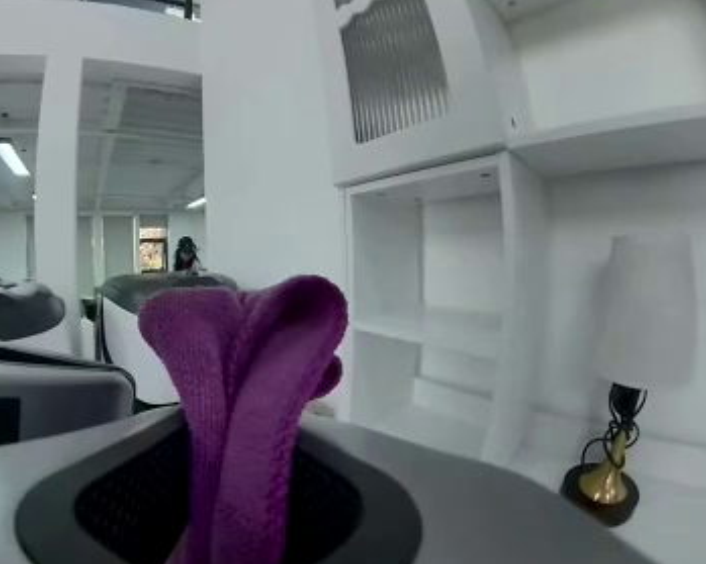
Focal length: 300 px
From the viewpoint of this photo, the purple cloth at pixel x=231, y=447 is 7.3 centimeters away.
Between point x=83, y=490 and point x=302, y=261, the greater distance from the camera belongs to point x=302, y=261.
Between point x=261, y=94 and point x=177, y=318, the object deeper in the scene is point x=261, y=94.
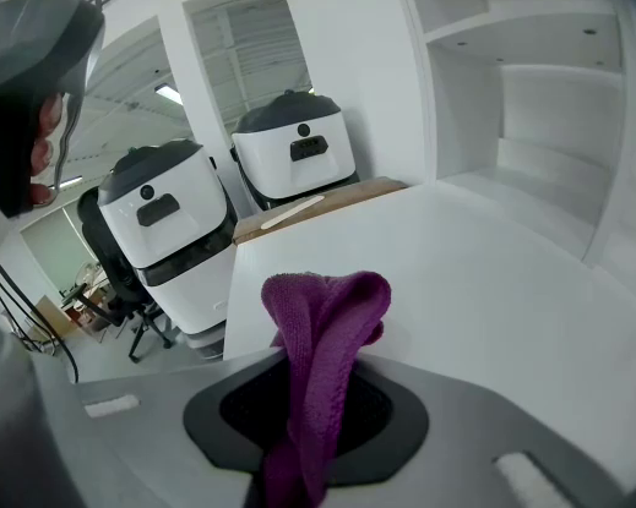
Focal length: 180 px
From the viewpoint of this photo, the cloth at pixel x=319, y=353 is 8.1 centimeters away.
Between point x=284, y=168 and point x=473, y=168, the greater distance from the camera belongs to point x=284, y=168.
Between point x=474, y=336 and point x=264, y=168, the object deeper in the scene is point x=264, y=168.
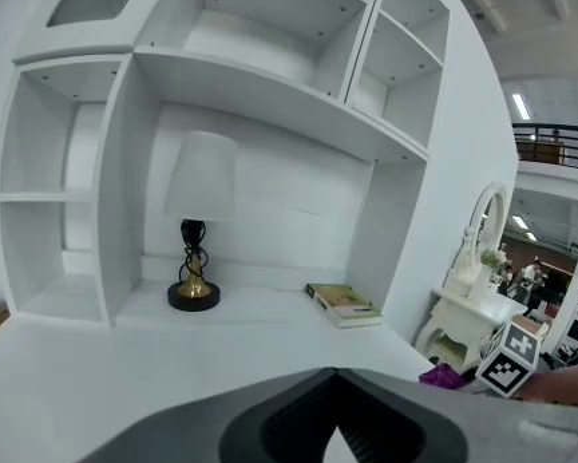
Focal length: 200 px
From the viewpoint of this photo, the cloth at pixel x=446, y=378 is 23.3 centimeters away.
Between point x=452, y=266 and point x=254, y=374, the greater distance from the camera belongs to point x=452, y=266.
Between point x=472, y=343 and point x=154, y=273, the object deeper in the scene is point x=472, y=343.
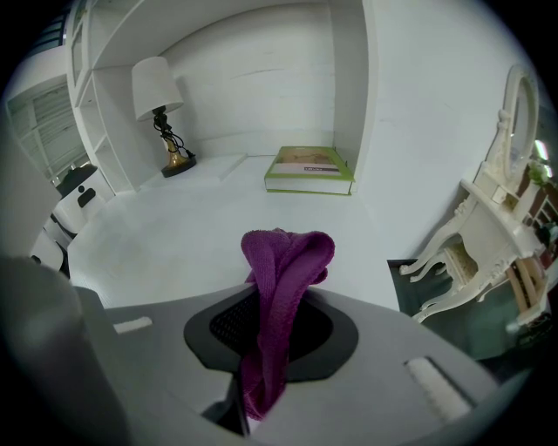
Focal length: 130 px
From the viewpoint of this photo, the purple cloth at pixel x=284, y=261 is 9.2 centimeters away.
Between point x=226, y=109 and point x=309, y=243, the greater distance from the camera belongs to point x=226, y=109.
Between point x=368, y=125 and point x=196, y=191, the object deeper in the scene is point x=196, y=191.
